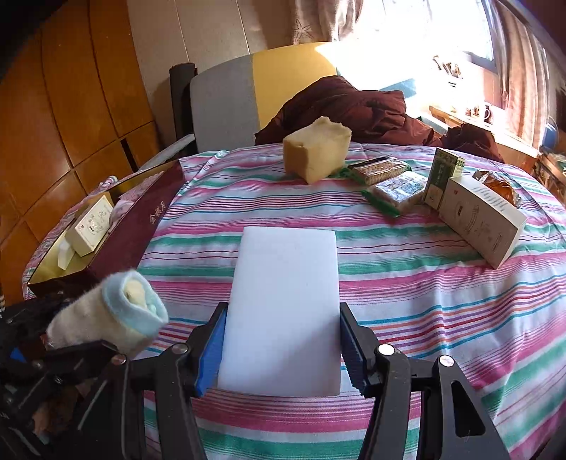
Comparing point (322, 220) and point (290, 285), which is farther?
point (322, 220)

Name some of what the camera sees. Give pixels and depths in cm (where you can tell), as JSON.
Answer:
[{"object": "small cream carton", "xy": [90, 230]}, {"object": "small green carton", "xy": [442, 177], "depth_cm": 18.4}, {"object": "flat white sponge block", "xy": [285, 304], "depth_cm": 10.8}, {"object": "brown coat", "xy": [354, 110], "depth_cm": 33.5}, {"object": "yellow sponge chunk", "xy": [317, 149], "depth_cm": 25.1}, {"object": "white carton", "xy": [481, 219]}]

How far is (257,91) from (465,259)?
102.6 cm

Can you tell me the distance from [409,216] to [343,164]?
0.133m

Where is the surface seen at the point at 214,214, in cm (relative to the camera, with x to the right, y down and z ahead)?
(-8.5, -4.3, 26.3)

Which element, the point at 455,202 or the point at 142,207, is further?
the point at 142,207

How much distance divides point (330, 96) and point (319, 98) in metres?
0.065

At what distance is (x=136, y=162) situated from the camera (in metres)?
1.098

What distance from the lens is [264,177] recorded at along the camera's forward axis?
31.5cm

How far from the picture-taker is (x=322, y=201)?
0.253 metres

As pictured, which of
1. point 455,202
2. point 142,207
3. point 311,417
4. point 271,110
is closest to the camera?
point 311,417

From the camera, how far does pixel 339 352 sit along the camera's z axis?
94 mm

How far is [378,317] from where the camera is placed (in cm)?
13.6

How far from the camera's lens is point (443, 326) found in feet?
0.366

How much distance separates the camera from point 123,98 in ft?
2.823

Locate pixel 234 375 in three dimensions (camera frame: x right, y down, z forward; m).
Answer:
(-0.023, 0.061, 0.090)

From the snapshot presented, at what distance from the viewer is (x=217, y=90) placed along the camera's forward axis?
83.9cm

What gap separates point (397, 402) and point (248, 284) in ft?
0.295
